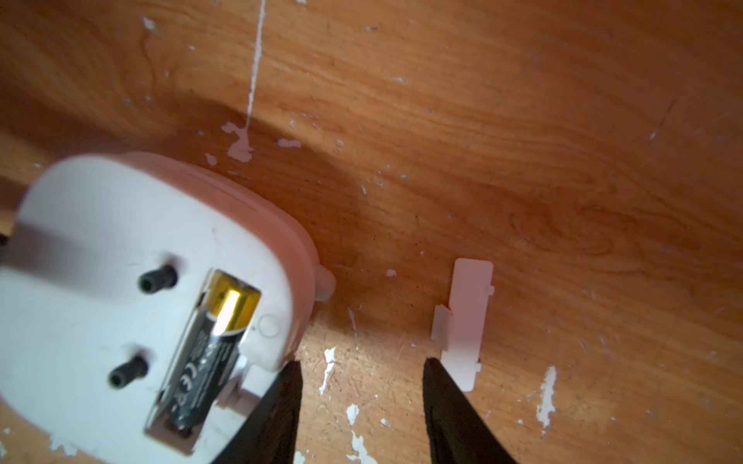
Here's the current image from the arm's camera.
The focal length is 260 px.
the battery @ (213,345) lateral side vs the fingertips = left
the small white cover @ (466,321) depth from viewpoint (millimeters) = 119
required lateral move for the small white cover @ (466,321) = right
the battery @ (213,345) vertical offset from gripper line, gripper frame (millimeters; positive means up) = +20
